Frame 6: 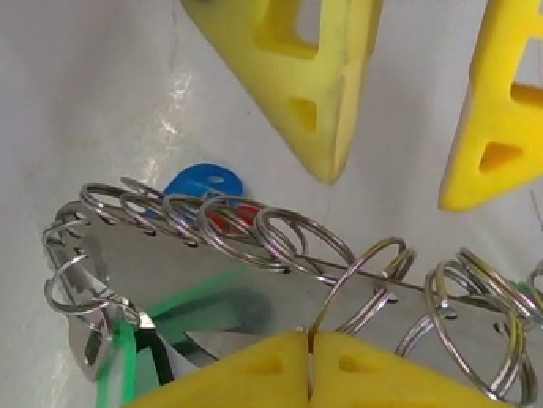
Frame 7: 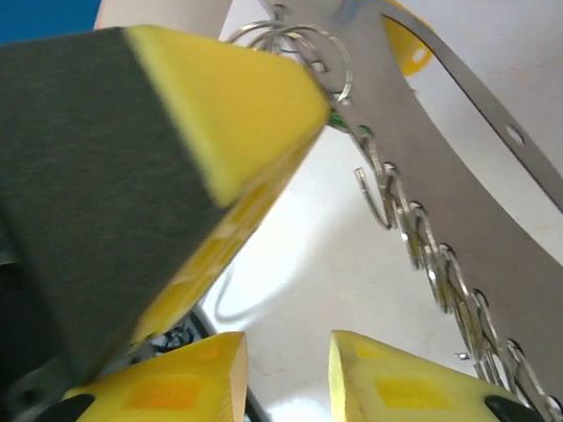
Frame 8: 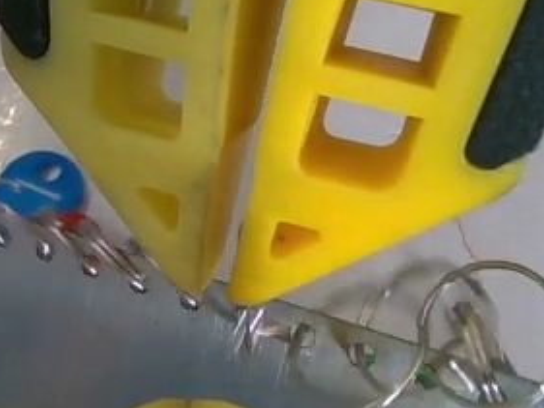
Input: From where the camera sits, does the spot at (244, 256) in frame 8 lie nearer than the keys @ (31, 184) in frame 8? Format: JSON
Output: {"estimate": true}
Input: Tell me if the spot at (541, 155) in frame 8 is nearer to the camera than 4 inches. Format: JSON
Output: {"estimate": false}
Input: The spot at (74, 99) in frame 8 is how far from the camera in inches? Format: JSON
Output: {"estimate_in": 3.2}
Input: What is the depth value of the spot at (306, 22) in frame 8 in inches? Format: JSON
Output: {"estimate_in": 2.8}
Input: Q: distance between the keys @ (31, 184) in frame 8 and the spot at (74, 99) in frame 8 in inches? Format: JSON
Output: {"estimate_in": 4.4}
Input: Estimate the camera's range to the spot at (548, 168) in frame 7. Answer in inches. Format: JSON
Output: {"estimate_in": 8.1}
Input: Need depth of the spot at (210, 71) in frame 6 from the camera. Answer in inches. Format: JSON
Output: {"estimate_in": 8.8}
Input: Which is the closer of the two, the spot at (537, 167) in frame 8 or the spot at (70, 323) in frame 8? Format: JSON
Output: {"estimate": "spot at (70, 323) in frame 8"}
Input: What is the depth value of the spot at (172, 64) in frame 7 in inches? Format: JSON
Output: {"estimate_in": 2.6}
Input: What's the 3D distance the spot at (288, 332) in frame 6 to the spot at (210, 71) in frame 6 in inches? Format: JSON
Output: {"estimate_in": 5.9}
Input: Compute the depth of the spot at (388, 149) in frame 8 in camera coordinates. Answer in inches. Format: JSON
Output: {"estimate_in": 3.2}
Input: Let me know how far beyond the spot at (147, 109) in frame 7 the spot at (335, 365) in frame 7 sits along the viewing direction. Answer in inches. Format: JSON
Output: {"estimate_in": 0.8}
